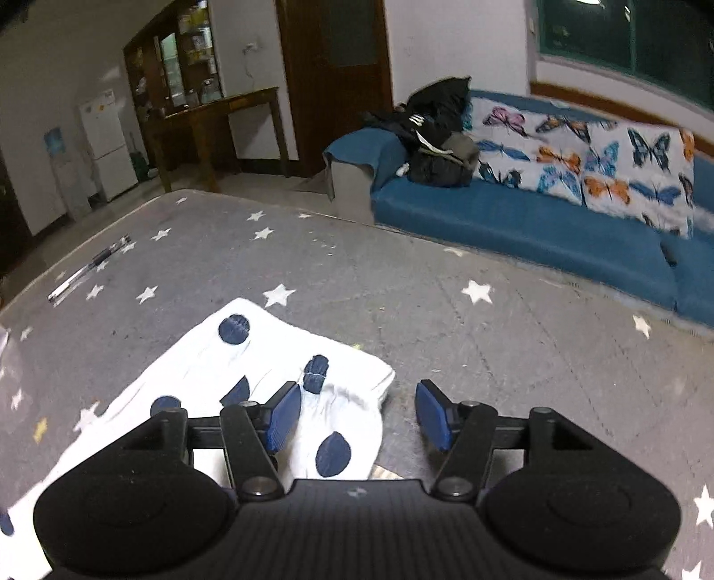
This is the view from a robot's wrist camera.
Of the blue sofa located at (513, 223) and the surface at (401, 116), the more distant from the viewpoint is the surface at (401, 116).
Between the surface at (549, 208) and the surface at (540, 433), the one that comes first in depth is the surface at (540, 433).
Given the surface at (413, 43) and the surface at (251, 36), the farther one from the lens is the surface at (251, 36).
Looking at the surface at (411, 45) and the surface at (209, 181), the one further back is the surface at (209, 181).
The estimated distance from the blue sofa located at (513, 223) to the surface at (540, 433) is 1.07 m.
